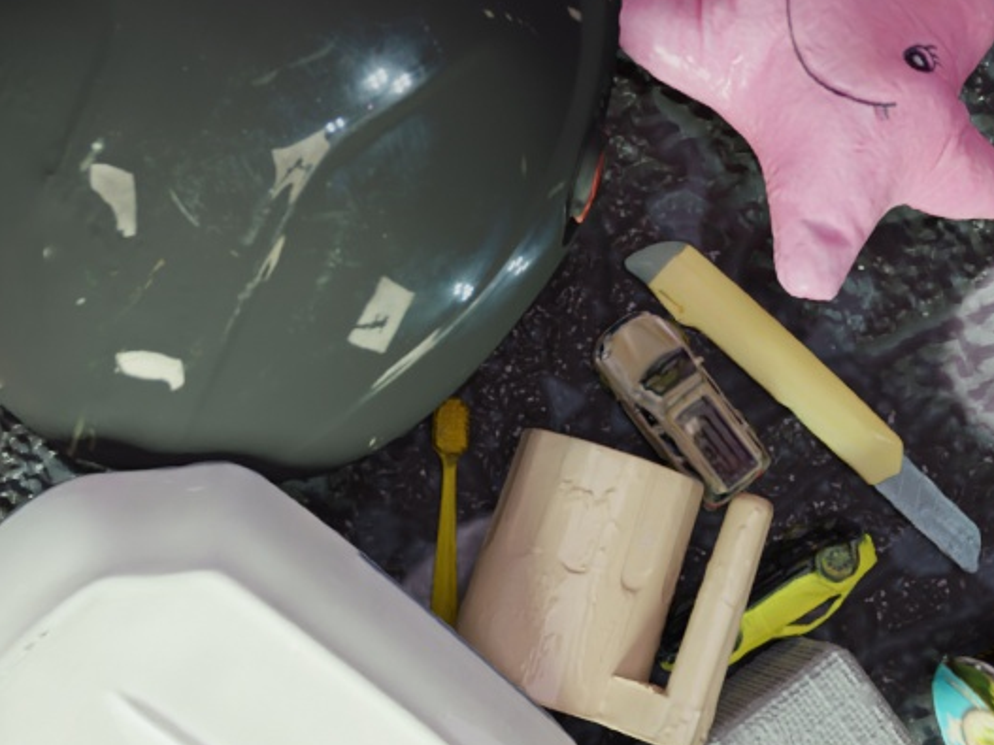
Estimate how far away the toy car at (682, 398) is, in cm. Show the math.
Opposite edges: (620, 321), (739, 492)
True size: about 8.9 cm
Size in pixels = sqrt((739 - 620)^2 + (492 - 321)^2) = 208 px
Focal length: about 1730 px
Depth = focal length * true size / size in pixels = 1730 * 8.9 / 208 = 74.0 cm
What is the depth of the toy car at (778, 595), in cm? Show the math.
Opposite edges: (662, 681), (826, 527)
True size: about 9.6 cm
Size in pixels = sqrt((826 - 662)^2 + (681 - 527)^2) = 225 px
Depth = focal length * true size / size in pixels = 1730 * 9.6 / 225 = 73.8 cm
